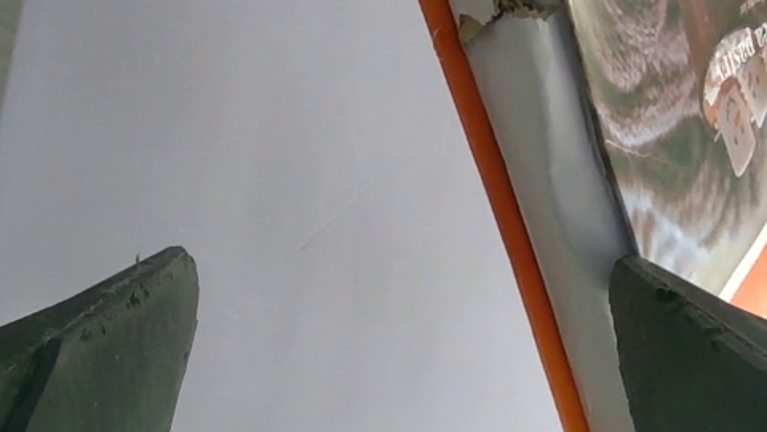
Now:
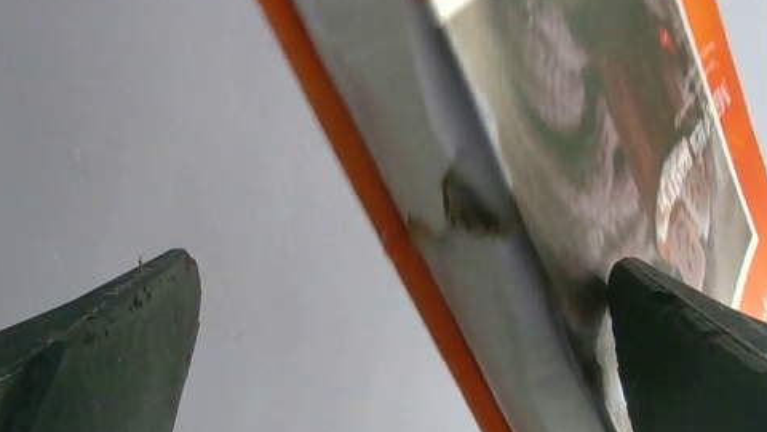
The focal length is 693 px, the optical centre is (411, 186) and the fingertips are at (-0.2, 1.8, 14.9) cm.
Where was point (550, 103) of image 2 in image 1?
out of view
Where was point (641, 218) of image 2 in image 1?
[689, 72]
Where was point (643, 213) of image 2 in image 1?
[692, 69]
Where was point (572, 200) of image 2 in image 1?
[618, 19]
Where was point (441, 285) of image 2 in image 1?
[481, 86]
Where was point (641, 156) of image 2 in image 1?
[698, 19]
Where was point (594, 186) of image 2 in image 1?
[643, 20]
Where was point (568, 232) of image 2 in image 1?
[614, 40]
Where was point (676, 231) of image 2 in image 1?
[726, 103]
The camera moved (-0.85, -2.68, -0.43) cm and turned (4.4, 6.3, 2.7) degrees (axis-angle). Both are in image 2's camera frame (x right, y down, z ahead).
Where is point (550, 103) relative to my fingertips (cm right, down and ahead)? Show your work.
Match in image 1: out of view, so can't triangulate
Depth ≈ 13.4 cm
Right of the camera = (x - centre x) · depth / focal length = (550 - 411) · 13.4 / 693 = 2.7 cm
Down from the camera = (y - centre y) · depth / focal length = (103 - 186) · 13.4 / 693 = -1.6 cm
Offset = (right, down, depth) - fingertips = (2.7, -1.6, 13.4) - (-0.2, 1.8, 14.9) = (2.9, -3.4, -1.5) cm
Between the fingers? no
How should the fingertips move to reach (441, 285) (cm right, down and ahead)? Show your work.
Match in image 1: (481, 86)
Lens distortion: small
Corrected for the turn = (481, 86) rotated by (-4.4, -6.3, -2.7) degrees = (401, 139)
Parallax in y = 139 - 285 = -146 px
Pixels from centre = 139 - 186 = -47 px
Depth = (focal length · move down - pixels from centre · move ahead) / parallax = (693 · (-2.68) - (-47) · (-0.43)) / (-146) = (-1857.24 - 20.21) / (-146) = -1877.45 / (-146) = 12.9 cm
Right of the camera = (x - centre x) · depth / focal length = (441 - 411) · 12.9 / 693 = 0.6 cm
Down from the camera = (y - centre y) · depth / focal length = (285 - 186) · 12.9 / 693 = 1.8 cm
Offset = (right, down, depth) - fingertips = (0.6, 1.8, 12.9) - (-0.2, 1.8, 14.9) = (0.8, 0.0, -2.0) cm
Between the fingers? maybe
